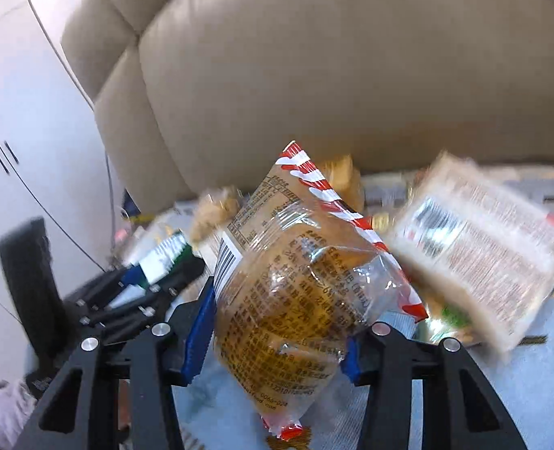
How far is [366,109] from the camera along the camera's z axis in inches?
8.97

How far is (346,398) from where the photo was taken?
118 mm

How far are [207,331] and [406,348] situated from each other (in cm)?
7.2

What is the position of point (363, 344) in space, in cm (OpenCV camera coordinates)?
(3.0, 4.0, 7.3)

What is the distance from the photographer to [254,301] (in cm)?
8.7

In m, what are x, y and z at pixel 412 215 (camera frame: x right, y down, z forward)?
(0.090, -0.006, 0.148)

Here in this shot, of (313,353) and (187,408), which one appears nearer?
(313,353)

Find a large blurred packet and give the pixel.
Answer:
(484,252)

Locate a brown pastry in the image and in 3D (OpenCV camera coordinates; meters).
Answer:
(294, 285), at (0.006, 0.020, 0.079)

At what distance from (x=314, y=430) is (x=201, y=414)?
0.097 meters

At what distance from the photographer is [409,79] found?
0.611 ft

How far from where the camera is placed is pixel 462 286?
101 mm

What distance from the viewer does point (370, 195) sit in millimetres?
232

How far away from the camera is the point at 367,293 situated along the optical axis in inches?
3.06

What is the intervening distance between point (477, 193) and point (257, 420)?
21.1cm

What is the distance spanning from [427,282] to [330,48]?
22.8cm

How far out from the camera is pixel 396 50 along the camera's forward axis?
0.172 m

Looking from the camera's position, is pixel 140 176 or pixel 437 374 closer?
pixel 437 374

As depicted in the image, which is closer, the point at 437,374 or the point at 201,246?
the point at 437,374
